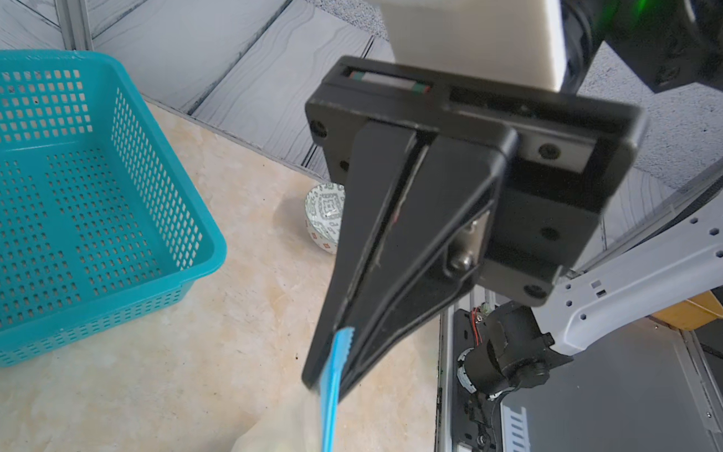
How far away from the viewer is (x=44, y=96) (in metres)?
0.426

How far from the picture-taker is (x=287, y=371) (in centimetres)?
41.6

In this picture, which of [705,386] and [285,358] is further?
[705,386]

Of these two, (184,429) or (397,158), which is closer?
(397,158)

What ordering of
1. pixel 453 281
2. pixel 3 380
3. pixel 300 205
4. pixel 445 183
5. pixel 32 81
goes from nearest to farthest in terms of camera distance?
pixel 445 183 → pixel 453 281 → pixel 3 380 → pixel 32 81 → pixel 300 205

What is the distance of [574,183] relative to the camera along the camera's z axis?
4.86 inches

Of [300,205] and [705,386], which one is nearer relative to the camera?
[300,205]

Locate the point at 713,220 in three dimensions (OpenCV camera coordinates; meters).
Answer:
(0.281, -0.002, 0.346)

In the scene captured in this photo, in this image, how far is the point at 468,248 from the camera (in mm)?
132

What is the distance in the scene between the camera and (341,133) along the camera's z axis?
0.131 m

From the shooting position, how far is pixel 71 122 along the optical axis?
459 millimetres

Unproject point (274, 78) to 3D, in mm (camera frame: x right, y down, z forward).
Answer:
(-143, -217, 612)

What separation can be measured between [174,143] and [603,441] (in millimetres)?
752

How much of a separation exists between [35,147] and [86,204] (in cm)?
10.5

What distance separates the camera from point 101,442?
0.296 metres

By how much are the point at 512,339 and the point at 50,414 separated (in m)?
0.474

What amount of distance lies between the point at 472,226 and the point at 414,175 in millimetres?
24

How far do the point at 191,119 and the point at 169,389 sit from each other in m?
0.437

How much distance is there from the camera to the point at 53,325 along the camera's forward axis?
0.830 ft

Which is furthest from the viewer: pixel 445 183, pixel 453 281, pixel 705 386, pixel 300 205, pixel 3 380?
pixel 705 386

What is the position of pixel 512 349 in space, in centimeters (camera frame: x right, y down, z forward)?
(16.5, 13.1, 42.9)

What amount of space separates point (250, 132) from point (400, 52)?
0.586 m

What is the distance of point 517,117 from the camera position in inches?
4.64
